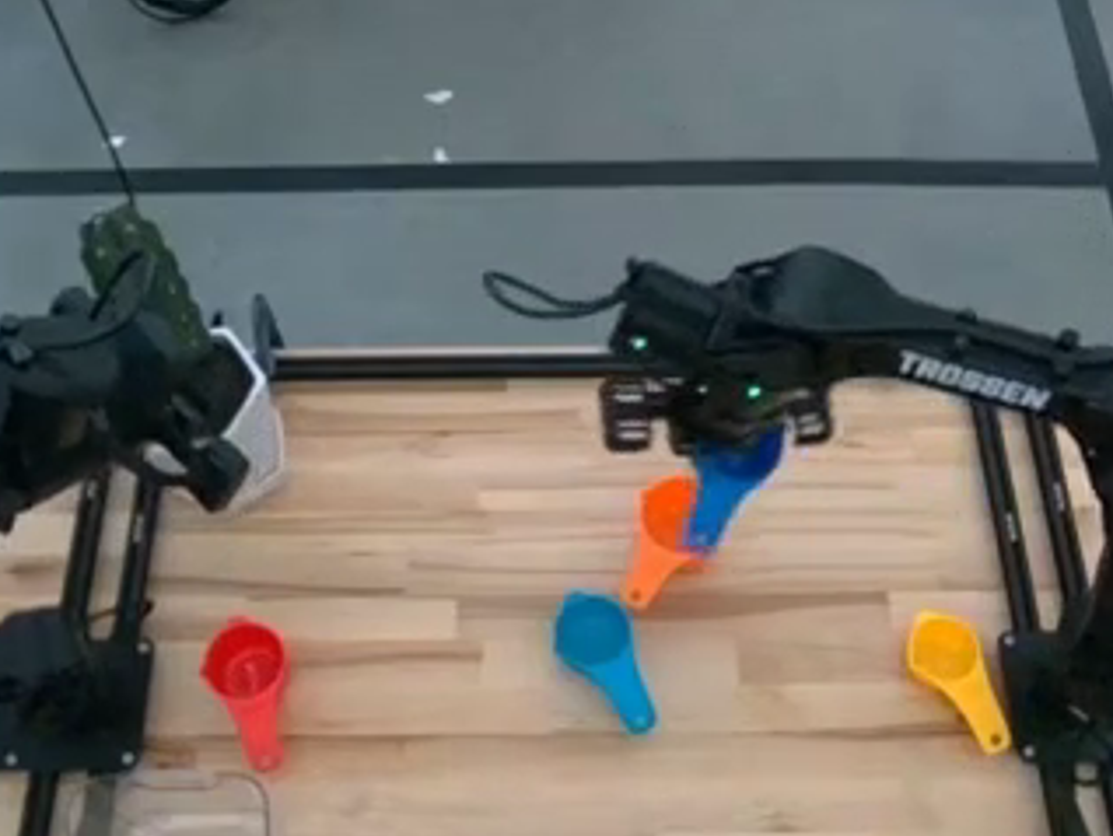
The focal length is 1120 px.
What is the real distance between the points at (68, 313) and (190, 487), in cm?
14.4
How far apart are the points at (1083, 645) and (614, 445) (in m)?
0.42
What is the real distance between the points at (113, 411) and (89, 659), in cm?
29.0
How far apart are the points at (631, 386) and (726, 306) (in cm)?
13.0
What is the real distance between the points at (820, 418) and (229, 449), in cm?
44.2
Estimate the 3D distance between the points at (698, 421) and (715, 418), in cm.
4.0
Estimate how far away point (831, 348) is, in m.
0.68
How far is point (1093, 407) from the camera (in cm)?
65.7
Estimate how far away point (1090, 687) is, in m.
0.92
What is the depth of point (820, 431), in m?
0.87
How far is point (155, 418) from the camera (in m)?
0.75
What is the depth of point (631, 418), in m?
0.84
